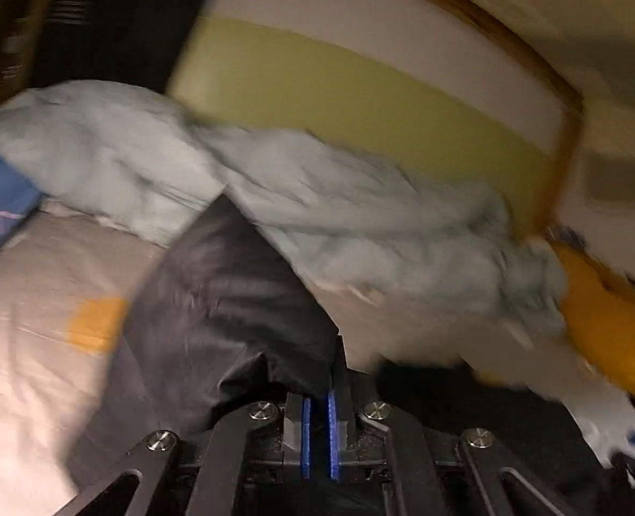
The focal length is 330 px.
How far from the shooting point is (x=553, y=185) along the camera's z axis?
1151 mm

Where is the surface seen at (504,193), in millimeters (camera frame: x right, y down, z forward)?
(745, -256, 1153)

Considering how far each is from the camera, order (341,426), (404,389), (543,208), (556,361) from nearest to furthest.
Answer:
(341,426) < (404,389) < (556,361) < (543,208)

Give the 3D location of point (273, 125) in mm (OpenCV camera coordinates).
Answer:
(-124, -379, 890)

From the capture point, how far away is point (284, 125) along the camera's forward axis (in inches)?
35.26

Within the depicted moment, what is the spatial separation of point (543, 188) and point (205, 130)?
132.7 cm

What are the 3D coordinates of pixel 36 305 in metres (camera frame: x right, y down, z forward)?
(-0.372, 0.063, 0.318)

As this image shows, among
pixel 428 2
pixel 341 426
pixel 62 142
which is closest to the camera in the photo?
pixel 341 426

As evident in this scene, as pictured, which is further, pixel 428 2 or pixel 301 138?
pixel 428 2

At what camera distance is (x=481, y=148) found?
1.051 meters

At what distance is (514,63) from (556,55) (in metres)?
0.199

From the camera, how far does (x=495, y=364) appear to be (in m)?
0.563

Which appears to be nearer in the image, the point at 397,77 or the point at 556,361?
the point at 556,361

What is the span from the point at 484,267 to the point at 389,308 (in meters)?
0.310

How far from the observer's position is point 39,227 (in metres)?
0.467

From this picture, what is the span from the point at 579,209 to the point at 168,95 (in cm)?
156.8

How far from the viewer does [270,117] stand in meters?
0.879

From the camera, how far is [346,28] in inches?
31.86

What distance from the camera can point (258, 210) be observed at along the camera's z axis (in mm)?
574

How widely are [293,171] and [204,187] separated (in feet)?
0.586

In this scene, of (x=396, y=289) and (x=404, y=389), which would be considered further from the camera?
(x=396, y=289)

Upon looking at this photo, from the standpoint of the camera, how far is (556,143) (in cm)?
110.5

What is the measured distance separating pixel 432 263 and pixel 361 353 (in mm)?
319
